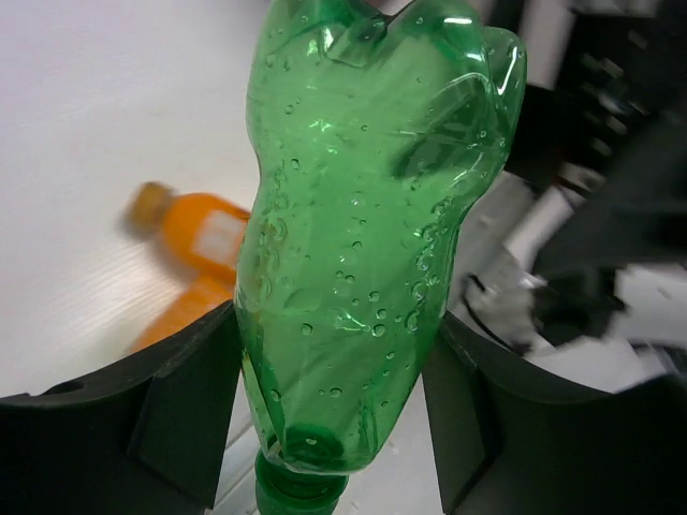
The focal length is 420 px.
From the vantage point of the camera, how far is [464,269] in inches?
21.42

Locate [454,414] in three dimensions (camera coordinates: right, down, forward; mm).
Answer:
(25, 35, 97)

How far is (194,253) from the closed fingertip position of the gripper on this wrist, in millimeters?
202

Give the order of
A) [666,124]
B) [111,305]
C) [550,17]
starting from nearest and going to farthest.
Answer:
[666,124] < [550,17] < [111,305]

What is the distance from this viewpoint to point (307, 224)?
0.104 metres

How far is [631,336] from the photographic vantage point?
0.399 m

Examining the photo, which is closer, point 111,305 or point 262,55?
point 262,55

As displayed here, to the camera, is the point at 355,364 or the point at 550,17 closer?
the point at 355,364

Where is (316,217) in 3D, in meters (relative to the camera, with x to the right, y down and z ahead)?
(-0.007, -0.011, 0.103)

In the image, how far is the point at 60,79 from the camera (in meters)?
0.341

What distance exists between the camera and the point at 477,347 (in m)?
0.097

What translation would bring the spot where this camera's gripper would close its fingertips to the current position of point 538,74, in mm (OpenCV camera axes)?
(104, -113, 63)

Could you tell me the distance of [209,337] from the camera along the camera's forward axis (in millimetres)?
112

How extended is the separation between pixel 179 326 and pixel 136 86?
0.232 meters

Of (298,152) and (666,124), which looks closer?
(298,152)

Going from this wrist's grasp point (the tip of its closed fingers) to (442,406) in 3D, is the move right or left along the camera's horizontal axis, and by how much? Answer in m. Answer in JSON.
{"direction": "right", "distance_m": 0.031}

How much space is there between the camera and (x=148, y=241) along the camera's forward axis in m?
0.348

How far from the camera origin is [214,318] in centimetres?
12.5

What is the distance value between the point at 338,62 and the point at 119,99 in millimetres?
345

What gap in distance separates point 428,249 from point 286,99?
50mm

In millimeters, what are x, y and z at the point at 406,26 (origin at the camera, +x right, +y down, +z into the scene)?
(14, -54, 94)

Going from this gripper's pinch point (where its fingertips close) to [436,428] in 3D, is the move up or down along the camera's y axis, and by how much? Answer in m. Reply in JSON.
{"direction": "down", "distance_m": 0.030}

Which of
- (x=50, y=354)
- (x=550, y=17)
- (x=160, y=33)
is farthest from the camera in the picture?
(x=160, y=33)

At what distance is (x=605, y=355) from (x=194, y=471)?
73.4cm

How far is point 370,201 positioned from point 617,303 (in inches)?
14.99

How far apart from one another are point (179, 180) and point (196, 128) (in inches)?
2.28

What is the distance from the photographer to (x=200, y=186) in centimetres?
38.3
